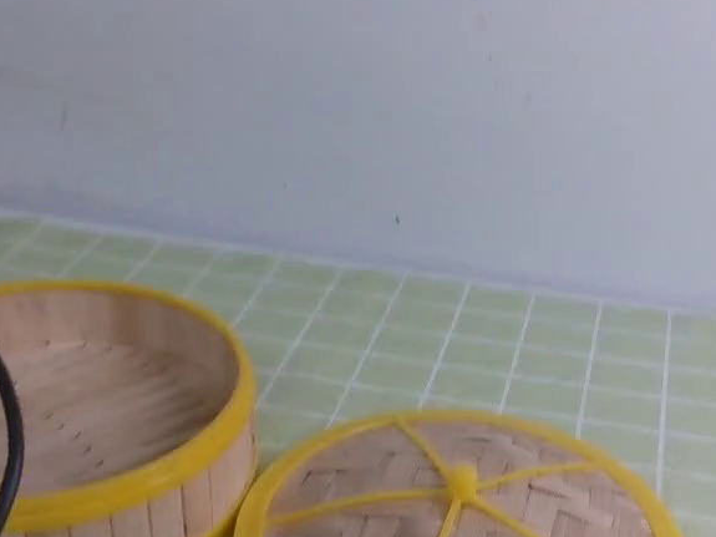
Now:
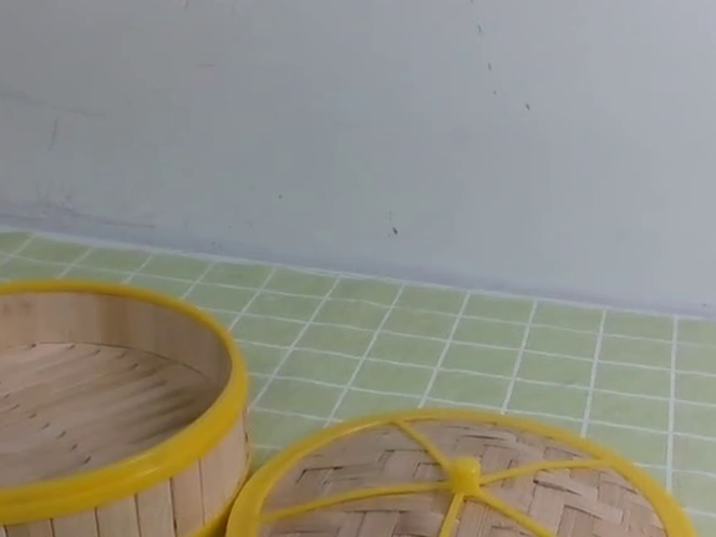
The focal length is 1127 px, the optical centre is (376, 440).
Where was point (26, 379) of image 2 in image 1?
[39, 379]
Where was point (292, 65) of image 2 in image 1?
[296, 59]
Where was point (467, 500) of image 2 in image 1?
[464, 506]
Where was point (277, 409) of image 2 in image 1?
[281, 406]
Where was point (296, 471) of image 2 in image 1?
[301, 474]
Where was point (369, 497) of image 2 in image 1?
[370, 503]
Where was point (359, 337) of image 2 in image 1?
[361, 329]
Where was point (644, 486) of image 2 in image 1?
[635, 491]
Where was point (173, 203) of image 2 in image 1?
[178, 192]
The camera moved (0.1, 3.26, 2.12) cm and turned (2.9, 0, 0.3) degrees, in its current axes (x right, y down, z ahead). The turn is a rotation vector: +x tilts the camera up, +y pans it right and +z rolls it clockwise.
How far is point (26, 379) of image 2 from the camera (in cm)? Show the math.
Match in image 1: (39, 379)
Lens distortion: small
Corrected for the turn = (39, 379) rotated by (-2.9, 0, -0.3) degrees = (39, 438)
Parallax in y = 438 − 379 = 59 px
Pixels from centre = 438 − 440 = -2 px
Depth = (focal length × move down − pixels from centre × move ahead) / parallax = (1127 × 3.26 − (-2) × 2.12) / 59 = (3674.02 − (-4.24)) / 59 = 3678.26 / 59 = 62.3 cm
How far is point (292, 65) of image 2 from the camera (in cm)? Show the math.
Match in image 1: (296, 59)
Lens distortion: small
Corrected for the turn = (296, 59) rotated by (-2.9, 0, -0.3) degrees = (295, 122)
Parallax in y = 122 − 65 = 57 px
Pixels from centre = 122 − 440 = -318 px
Depth = (focal length × move down − pixels from centre × move ahead) / parallax = (1127 × 3.26 − (-318) × 2.12) / 57 = (3674.02 − (-674.16)) / 57 = 4348.18 / 57 = 76.3 cm
